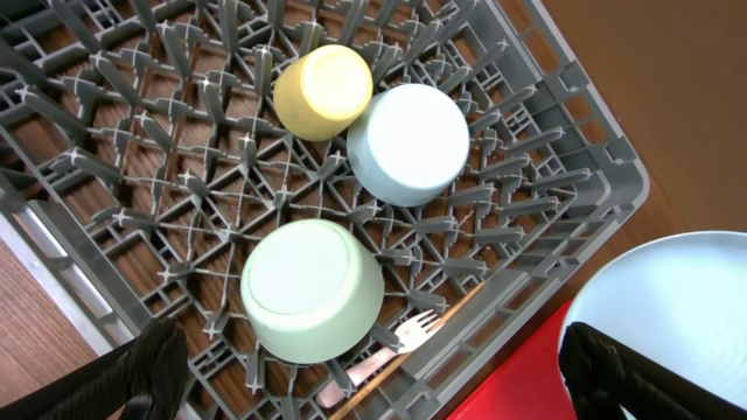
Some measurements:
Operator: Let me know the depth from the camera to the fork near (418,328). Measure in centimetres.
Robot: 34.7 centimetres or so.
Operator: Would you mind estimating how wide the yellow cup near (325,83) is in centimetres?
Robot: Somewhere near 6.0 centimetres.
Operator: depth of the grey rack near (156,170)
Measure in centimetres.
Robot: It's about 35.2 centimetres away.
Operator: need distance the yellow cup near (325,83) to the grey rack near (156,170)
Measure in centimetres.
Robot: approx 18.8 centimetres
